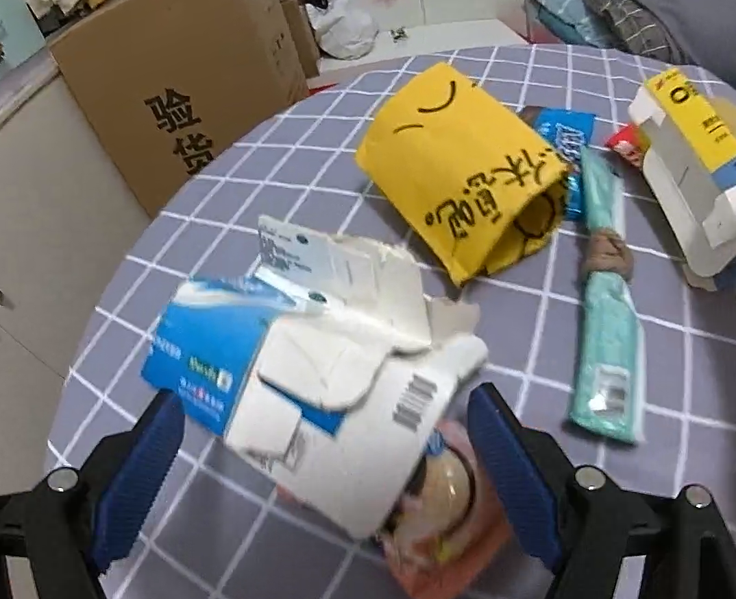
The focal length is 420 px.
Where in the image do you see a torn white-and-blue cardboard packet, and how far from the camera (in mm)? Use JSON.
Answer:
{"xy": [314, 371], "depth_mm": 124}

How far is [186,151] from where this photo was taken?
849 millimetres

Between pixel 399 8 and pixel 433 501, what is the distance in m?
1.519

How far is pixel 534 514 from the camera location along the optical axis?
73 millimetres

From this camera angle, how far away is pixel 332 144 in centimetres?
25.8

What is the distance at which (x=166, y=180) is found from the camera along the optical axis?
35.85 inches

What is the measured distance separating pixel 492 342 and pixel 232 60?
782mm

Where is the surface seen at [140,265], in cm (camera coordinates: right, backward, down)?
(-13.3, -22.1, -1.9)

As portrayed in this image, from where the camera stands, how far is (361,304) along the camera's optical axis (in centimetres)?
15.0

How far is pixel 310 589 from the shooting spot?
112 mm

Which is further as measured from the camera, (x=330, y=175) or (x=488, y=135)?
(x=330, y=175)

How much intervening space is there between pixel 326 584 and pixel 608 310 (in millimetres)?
137

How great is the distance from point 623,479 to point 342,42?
1294mm

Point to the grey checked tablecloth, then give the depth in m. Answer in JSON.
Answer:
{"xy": [253, 577], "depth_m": 0.116}

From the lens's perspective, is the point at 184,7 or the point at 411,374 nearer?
the point at 411,374

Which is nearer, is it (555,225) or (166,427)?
(166,427)

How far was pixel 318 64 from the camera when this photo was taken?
1113mm

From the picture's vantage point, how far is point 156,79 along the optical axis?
27.28 inches

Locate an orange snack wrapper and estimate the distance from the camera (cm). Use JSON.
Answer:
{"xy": [448, 549], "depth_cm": 10.1}

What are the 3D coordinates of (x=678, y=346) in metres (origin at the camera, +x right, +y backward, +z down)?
(0.127, -0.136, 0.020)
